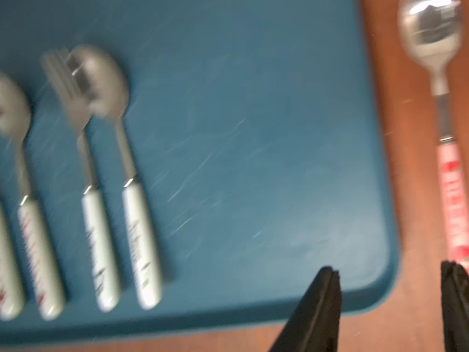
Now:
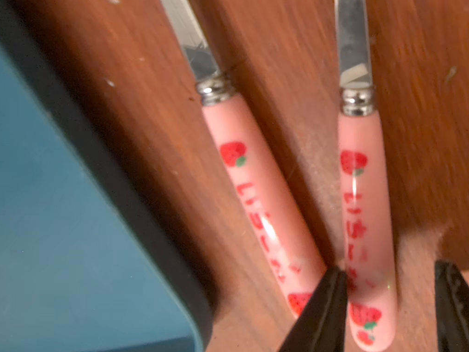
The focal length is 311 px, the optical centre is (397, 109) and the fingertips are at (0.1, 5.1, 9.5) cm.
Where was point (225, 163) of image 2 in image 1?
[445, 170]
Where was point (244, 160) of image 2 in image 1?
[457, 169]
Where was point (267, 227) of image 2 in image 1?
[457, 204]
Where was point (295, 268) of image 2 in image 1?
[467, 229]
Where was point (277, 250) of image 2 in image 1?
[459, 217]
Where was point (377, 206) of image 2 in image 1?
out of view
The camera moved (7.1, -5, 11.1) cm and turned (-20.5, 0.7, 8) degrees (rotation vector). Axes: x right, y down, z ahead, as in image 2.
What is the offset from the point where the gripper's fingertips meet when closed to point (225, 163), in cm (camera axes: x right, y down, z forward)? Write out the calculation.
In image 1: (445, 170)
Lens distortion: small
Corrected for the turn = (445, 170) rotated by (20.5, -0.7, -8) degrees = (441, 51)
Shift in x = 441 - 225 = 216 px
Pixels from centre = 441 - 397 = 44 px
Depth = (focal length × move right - pixels from centre × move ahead) / shift = (311 × 7.1 - 44 × 11.1) / 216 = (2208.1 - 488.4) / 216 = 1719.7 / 216 = 8.0 cm
Right of the camera = (x - centre x) × depth / focal length = (225 - 397) × 8.0 / 311 = -4.4 cm
Down from the camera = (y - centre y) × depth / focal length = (163 - 109) × 8.0 / 311 = 1.4 cm
Offset = (right, down, depth) - fingertips = (-4.4, 1.4, 8.0) - (0.1, 5.1, 9.5) = (-4.5, -3.7, -1.5) cm
Between the fingers? no
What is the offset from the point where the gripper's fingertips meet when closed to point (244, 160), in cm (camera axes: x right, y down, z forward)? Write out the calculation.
In image 1: (457, 169)
Lens distortion: small
Corrected for the turn = (457, 169) rotated by (20.5, -0.7, -8) degrees = (453, 48)
Shift in x = 453 - 244 = 209 px
Pixels from centre = 453 - 397 = 56 px
Depth = (focal length × move right - pixels from centre × move ahead) / shift = (311 × 7.1 - 56 × 11.1) / 209 = (2208.1 - 621.6) / 209 = 1586.5 / 209 = 7.6 cm
Right of the camera = (x - centre x) × depth / focal length = (244 - 397) × 7.6 / 311 = -3.7 cm
Down from the camera = (y - centre y) × depth / focal length = (160 - 109) × 7.6 / 311 = 1.2 cm
Offset = (right, down, depth) - fingertips = (-3.7, 1.2, 7.6) - (0.1, 5.1, 9.5) = (-3.8, -3.9, -1.9) cm
Between the fingers? no
